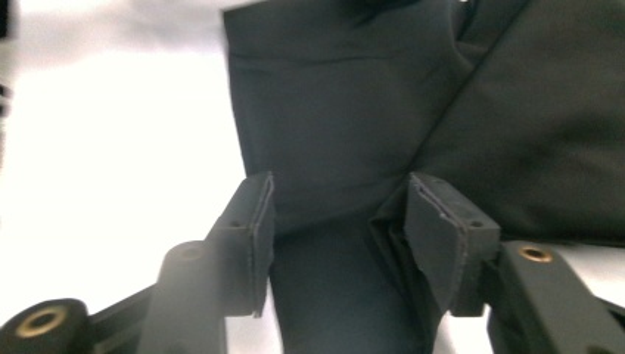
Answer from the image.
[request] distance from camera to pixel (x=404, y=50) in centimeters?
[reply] 16.4 cm
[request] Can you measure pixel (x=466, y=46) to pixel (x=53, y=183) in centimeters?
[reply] 20.8 cm
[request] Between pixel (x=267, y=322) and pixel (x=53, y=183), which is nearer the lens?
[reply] pixel (x=267, y=322)
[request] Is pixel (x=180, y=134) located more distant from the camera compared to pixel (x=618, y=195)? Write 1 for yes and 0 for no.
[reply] 1
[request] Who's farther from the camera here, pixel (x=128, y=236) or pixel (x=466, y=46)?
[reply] pixel (x=466, y=46)
